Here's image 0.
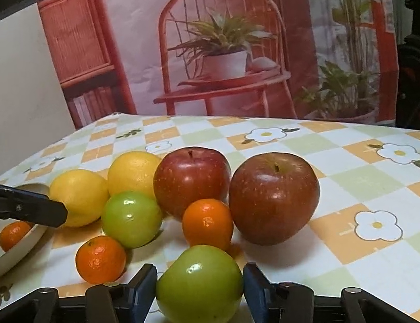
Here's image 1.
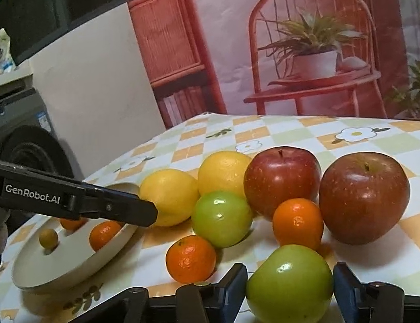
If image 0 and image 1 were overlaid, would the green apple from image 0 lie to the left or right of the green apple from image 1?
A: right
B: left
B
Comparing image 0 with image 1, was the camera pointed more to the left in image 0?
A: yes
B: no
B
